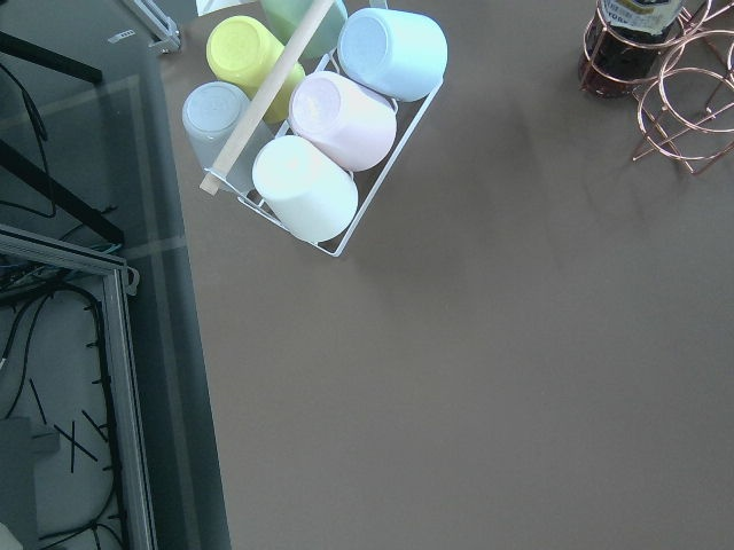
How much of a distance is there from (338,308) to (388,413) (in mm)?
119

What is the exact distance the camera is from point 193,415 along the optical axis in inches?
57.54

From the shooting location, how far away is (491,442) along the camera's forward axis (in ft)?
1.700

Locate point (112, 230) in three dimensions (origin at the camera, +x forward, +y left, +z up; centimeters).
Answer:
(153.9, 73.4, 13.6)

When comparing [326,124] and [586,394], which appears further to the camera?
[586,394]

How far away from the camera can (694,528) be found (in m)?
0.473

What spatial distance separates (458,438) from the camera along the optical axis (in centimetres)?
52.5

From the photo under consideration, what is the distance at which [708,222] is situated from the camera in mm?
508

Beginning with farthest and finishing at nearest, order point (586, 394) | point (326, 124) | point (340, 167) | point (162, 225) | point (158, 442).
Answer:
point (162, 225)
point (158, 442)
point (586, 394)
point (340, 167)
point (326, 124)

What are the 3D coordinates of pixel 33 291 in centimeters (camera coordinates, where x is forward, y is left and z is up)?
(145.5, 91.2, -3.7)

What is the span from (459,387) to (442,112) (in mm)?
291

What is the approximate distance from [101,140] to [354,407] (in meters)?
1.480

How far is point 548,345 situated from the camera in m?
0.521

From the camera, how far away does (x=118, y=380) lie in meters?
1.380

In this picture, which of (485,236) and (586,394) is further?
(485,236)

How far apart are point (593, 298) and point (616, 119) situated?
18.4 cm

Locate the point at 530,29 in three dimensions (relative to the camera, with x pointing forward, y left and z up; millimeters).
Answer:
(569, -174, 266)

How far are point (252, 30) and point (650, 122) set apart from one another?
39.1cm

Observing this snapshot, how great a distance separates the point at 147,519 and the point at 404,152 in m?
1.205

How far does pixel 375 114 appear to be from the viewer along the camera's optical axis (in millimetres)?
458

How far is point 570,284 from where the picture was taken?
524 millimetres

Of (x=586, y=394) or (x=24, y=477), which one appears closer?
(x=586, y=394)

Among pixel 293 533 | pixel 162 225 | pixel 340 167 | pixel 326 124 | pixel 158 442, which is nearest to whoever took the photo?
pixel 326 124
